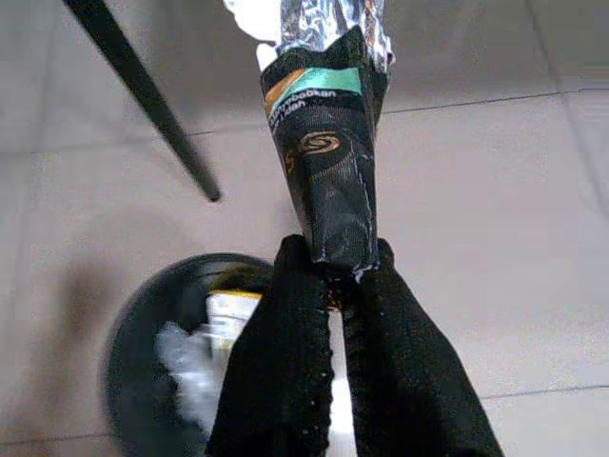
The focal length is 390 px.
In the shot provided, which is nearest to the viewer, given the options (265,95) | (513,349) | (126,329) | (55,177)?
(265,95)

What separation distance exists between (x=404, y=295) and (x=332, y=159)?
0.132ft

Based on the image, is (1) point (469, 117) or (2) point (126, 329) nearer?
(2) point (126, 329)

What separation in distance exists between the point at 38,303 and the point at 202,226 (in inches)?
13.35

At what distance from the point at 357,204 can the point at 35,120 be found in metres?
0.992

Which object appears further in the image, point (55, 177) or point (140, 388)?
point (55, 177)

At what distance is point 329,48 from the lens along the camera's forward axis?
0.415 feet

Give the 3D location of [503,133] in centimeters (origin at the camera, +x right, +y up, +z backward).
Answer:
(39.2, 17.8, -75.2)

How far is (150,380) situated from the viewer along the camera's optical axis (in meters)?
0.504

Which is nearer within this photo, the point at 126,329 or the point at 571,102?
the point at 126,329

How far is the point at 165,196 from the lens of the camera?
0.764 metres

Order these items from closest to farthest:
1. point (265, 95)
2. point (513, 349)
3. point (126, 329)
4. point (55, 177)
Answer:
point (265, 95)
point (126, 329)
point (513, 349)
point (55, 177)

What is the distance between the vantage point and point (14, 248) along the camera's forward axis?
756 millimetres

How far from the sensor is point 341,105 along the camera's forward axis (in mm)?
112

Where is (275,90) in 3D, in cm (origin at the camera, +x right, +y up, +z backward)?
(-0.9, 4.2, -12.2)

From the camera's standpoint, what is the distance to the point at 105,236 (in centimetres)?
75.1

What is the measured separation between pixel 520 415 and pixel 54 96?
110.7 cm

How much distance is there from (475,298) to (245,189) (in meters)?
0.465

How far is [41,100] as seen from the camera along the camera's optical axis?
855 mm

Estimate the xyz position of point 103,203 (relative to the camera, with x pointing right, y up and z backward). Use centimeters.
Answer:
(-40.7, 4.2, -77.2)

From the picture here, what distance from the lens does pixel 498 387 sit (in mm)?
622

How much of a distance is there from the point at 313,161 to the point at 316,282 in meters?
0.035

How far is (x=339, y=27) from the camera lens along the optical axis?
0.132 metres
